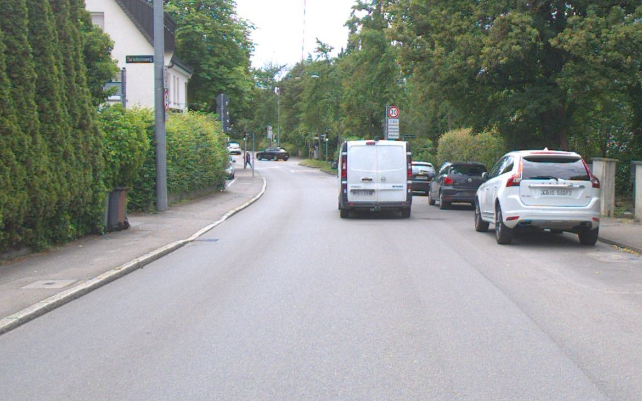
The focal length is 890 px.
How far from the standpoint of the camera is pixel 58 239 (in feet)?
53.4

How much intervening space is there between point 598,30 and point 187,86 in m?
41.5

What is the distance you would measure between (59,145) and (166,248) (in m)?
2.42

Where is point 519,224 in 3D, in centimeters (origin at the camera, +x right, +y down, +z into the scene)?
(367, 42, 1619)

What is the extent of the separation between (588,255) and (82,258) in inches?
317

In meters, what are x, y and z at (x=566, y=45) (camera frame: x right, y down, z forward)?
(6.70, -4.03, 23.66)

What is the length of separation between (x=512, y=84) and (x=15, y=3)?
18969mm

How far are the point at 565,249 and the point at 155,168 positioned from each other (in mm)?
13076

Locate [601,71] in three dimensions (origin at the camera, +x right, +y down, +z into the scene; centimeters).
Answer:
(835, -367, 2569)

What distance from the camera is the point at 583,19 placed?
25.9 metres

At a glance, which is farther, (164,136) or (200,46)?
(200,46)

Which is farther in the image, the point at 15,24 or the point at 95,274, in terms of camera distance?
the point at 15,24

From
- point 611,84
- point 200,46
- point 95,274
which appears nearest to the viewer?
point 95,274

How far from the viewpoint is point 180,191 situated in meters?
28.3

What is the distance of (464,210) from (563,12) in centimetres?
788

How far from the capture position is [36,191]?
46.4ft

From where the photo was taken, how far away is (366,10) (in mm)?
50693

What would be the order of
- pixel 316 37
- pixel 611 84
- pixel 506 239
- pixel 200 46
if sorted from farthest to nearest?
1. pixel 316 37
2. pixel 200 46
3. pixel 611 84
4. pixel 506 239

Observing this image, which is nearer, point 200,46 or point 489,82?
point 489,82

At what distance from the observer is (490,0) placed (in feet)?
88.5

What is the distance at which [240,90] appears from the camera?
6230 cm

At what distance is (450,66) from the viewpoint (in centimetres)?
2662

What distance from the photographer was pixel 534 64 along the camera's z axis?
29.6 m
